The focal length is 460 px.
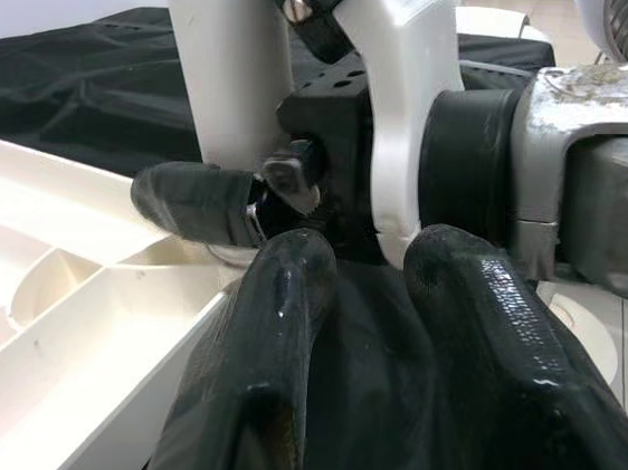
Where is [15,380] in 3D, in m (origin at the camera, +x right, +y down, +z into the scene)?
(-0.095, 0.046, 0.148)

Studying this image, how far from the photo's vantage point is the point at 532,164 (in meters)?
0.096

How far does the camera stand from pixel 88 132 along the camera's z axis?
0.330 metres

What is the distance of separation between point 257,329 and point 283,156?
2.61 inches

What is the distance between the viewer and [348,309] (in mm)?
185

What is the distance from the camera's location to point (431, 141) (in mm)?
111

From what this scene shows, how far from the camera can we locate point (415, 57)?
10.3 cm

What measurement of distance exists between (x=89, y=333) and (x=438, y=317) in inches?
5.42

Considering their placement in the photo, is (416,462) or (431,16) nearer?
(431,16)

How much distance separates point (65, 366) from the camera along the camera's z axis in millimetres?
160

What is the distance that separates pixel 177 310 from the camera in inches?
6.84

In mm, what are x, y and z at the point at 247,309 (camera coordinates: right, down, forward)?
(-10, 11, 68)

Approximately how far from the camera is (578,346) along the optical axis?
5.9 cm

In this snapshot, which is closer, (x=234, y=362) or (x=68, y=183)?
(x=234, y=362)

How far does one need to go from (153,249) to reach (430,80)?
0.124 meters

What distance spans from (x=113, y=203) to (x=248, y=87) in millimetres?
113

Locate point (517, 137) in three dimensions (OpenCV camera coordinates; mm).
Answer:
(45, -22, 99)

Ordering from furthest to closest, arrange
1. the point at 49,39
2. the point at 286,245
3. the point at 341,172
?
the point at 49,39 → the point at 341,172 → the point at 286,245

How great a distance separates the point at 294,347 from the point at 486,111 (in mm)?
77

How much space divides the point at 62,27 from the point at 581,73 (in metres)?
0.622

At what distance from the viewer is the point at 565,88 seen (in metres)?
0.100

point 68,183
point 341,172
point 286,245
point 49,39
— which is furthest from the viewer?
point 49,39
